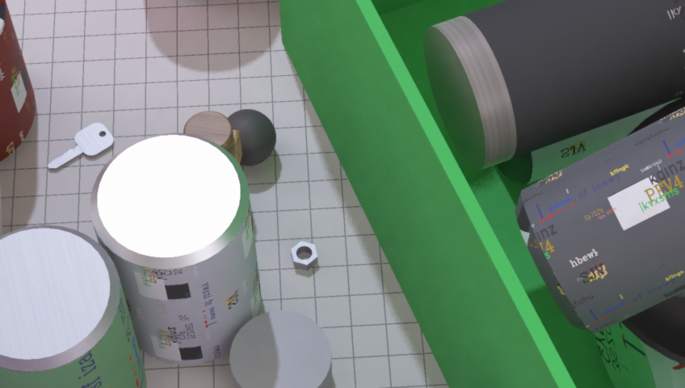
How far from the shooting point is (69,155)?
0.859m

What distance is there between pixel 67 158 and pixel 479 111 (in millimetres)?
277

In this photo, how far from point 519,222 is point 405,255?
0.135m

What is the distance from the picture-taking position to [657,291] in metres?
0.642

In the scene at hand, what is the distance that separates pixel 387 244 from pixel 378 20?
157 mm

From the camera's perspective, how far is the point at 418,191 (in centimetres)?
71.0

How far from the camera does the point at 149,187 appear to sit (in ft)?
2.366

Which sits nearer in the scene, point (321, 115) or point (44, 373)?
point (44, 373)

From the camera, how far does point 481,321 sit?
2.235 ft

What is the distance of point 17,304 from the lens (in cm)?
69.0

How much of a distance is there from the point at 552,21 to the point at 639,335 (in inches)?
5.65

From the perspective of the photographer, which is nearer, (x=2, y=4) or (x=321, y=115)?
(x=2, y=4)

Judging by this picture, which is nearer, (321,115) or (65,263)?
(65,263)

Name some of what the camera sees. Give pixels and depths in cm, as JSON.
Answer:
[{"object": "nut", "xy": [301, 249], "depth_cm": 82.6}, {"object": "can", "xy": [179, 244], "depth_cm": 70.5}]

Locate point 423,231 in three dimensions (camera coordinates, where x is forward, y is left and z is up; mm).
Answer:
(727, -38, -18)

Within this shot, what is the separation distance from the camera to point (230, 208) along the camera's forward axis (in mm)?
715

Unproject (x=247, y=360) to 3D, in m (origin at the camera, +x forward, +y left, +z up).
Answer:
(0.764, 0.047, -0.082)

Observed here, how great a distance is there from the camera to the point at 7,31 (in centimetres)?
80.2
